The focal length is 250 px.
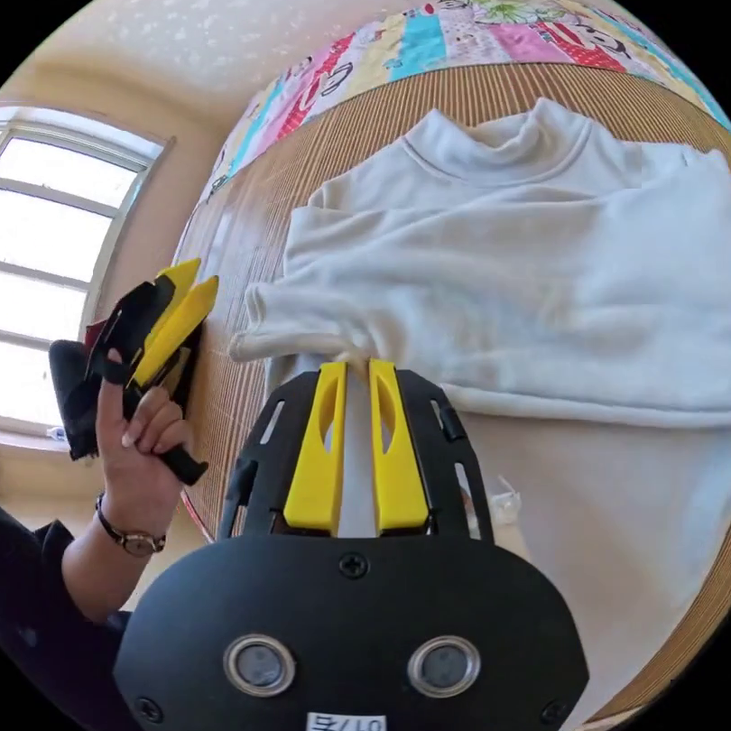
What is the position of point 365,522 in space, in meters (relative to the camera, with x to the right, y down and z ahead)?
(0.002, 0.114, 0.163)

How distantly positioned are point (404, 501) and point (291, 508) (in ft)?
0.10

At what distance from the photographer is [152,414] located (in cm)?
17.0

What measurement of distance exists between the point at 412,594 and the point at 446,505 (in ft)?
0.09

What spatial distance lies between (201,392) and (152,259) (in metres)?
1.26

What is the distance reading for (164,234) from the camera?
1024mm

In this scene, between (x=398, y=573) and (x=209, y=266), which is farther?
(x=209, y=266)

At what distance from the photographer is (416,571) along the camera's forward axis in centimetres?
4.2

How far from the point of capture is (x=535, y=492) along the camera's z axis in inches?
4.26

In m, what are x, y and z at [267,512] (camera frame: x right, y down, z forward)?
(-0.026, 0.039, 0.058)

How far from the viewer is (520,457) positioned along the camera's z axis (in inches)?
4.63

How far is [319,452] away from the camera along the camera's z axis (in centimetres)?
7.6

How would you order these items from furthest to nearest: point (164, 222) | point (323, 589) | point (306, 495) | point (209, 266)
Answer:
1. point (164, 222)
2. point (209, 266)
3. point (306, 495)
4. point (323, 589)

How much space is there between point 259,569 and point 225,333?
370 millimetres

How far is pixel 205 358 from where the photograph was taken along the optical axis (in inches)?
15.01

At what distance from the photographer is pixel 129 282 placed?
3.119 feet

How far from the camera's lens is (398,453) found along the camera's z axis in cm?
7.7

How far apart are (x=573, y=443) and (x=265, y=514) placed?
143mm

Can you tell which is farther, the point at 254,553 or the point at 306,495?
the point at 306,495

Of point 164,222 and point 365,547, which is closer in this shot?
point 365,547

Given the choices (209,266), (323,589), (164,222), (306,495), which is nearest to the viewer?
(323,589)

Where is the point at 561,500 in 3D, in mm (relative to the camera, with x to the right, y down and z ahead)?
(105, 70, 99)
